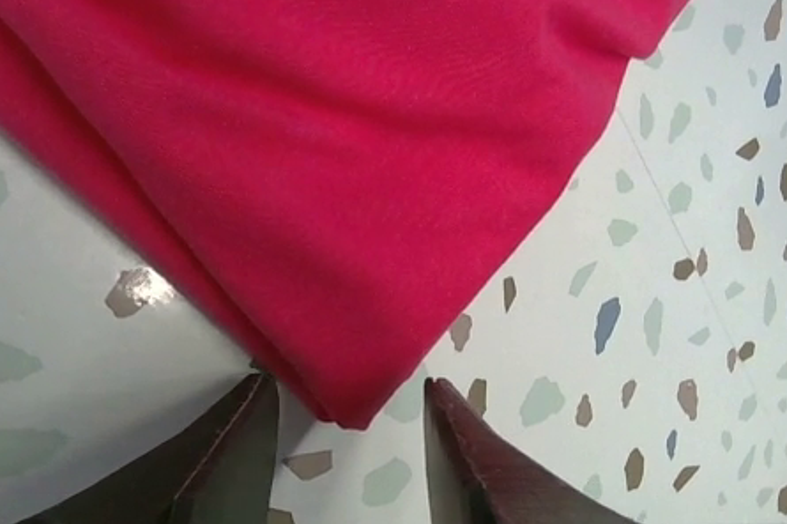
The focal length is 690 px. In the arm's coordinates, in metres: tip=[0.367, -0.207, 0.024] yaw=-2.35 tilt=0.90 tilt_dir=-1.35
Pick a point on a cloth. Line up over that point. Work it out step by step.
Cloth: at (322, 69)
Going straight down, the gripper lands at: (348, 388)
Offset right in the image ≈ -0.012 m
Offset up in the image ≈ 0.064 m
Image right, in the arm's axes = (cos(yaw), sin(yaw)) = (cos(-2.35), sin(-2.35)) = (-0.703, -0.711)
Image up, in the arm's axes = (-sin(yaw), cos(yaw)) = (0.711, -0.703)
Move = offset right · image right + offset up · image up = -0.012 · (-0.703, -0.711) + 0.064 · (0.711, -0.703) = (0.054, -0.036) m
New position = tip + move = (0.367, -0.207) + (0.054, -0.036) = (0.421, -0.243) m
Distance to move = √(0.054² + (-0.036)²) = 0.065 m
Already lined up (within 0.02 m)? 0.065 ≥ 0.02, so no
